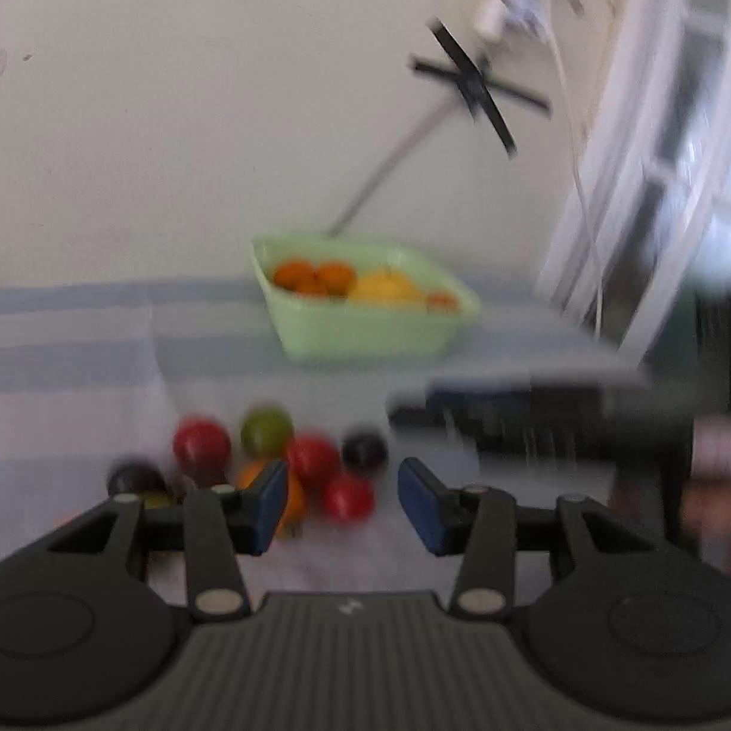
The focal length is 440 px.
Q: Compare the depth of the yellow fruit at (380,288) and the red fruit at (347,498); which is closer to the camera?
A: It looks like the red fruit is nearer.
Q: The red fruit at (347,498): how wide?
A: It's about 2.4 cm across.
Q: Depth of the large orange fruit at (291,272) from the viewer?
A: It's about 39.4 cm away.
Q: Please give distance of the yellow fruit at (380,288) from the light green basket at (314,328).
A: 6.3 cm
